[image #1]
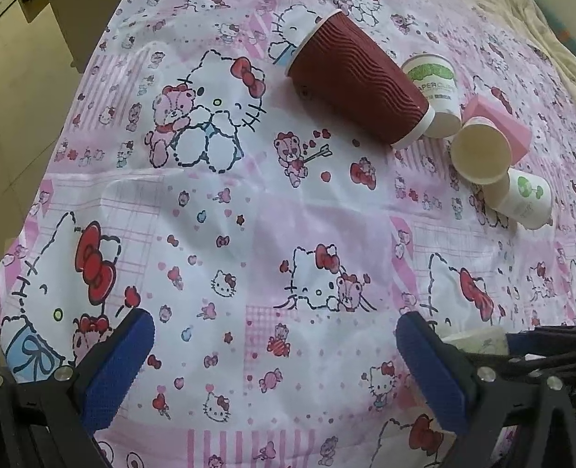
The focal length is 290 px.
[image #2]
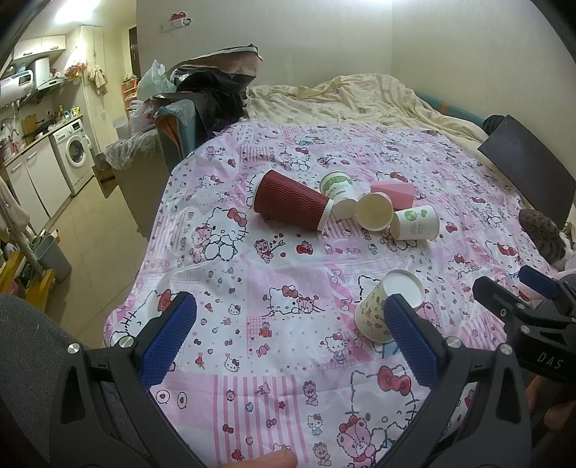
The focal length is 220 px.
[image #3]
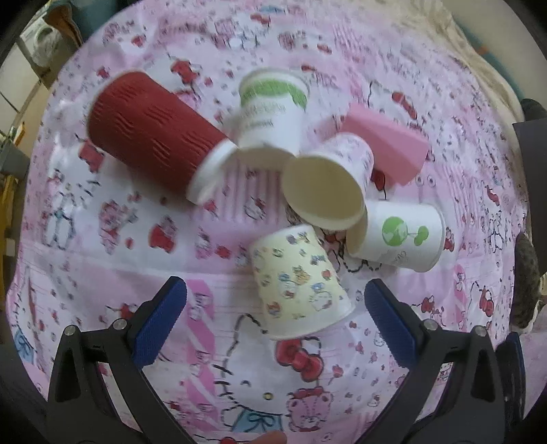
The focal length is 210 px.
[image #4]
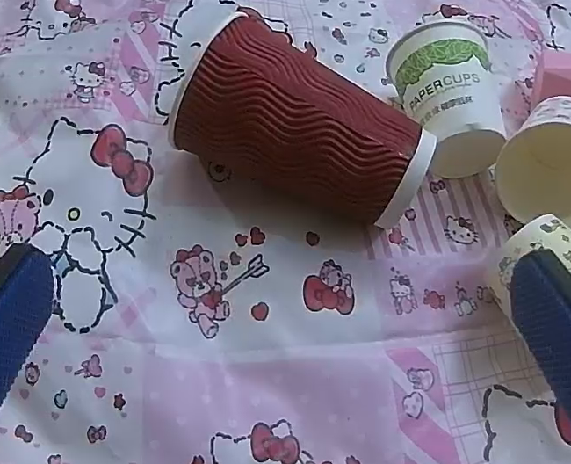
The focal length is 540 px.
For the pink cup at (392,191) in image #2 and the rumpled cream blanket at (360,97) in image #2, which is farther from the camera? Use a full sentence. Of the pink cup at (392,191) in image #2 and the rumpled cream blanket at (360,97) in image #2, the one with the larger depth is the rumpled cream blanket.
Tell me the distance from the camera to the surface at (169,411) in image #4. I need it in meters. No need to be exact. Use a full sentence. From the lens, the surface at (169,411) in image #4 is about 0.24 m away.
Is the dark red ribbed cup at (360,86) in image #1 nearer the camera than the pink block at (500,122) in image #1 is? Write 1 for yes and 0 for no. 1
